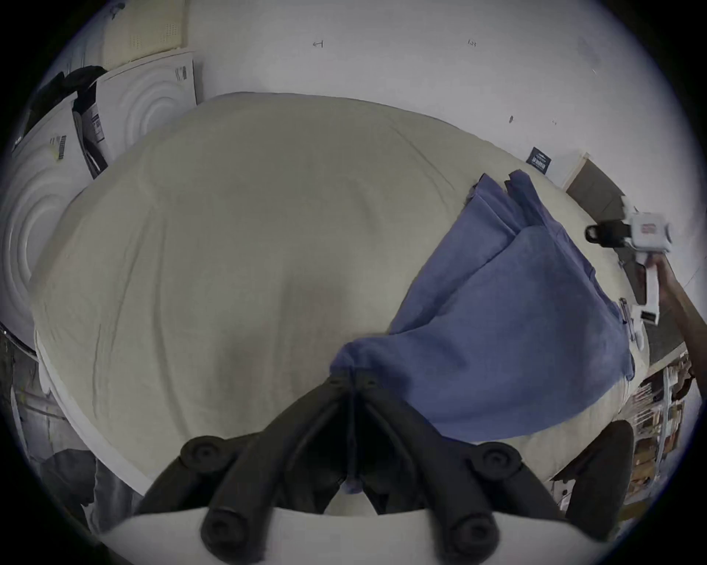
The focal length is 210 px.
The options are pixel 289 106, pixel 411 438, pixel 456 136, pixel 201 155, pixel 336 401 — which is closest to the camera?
pixel 411 438

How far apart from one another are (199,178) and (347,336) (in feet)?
0.910

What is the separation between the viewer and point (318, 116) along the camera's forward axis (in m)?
0.389

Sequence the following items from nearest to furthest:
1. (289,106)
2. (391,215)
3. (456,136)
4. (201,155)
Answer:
1. (391,215)
2. (201,155)
3. (289,106)
4. (456,136)

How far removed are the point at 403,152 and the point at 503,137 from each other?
38.19 inches

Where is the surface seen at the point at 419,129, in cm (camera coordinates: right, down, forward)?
(18.5, -43.5, 46.8)

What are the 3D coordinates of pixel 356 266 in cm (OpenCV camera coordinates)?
(0.2, -1.4, 16.9)

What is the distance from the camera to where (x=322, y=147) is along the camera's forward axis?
10.96 inches

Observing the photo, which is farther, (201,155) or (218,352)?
(201,155)

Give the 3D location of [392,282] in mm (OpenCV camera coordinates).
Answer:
(31, -1, 167)

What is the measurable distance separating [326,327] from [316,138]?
320 millimetres

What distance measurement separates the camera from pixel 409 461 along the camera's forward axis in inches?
1.86

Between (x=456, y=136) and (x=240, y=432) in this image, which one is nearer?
(x=240, y=432)

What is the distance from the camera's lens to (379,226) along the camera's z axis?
0.648 feet

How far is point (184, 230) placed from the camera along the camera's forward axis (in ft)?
0.532

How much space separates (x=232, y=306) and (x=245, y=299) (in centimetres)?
1.1

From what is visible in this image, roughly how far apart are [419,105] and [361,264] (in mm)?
1014

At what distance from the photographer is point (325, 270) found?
0.534 feet

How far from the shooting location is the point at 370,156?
0.283 meters

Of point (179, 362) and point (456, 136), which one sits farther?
point (456, 136)

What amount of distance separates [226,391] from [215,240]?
0.425ft

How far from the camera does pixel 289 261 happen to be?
0.162m

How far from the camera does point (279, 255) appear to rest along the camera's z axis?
16.3cm
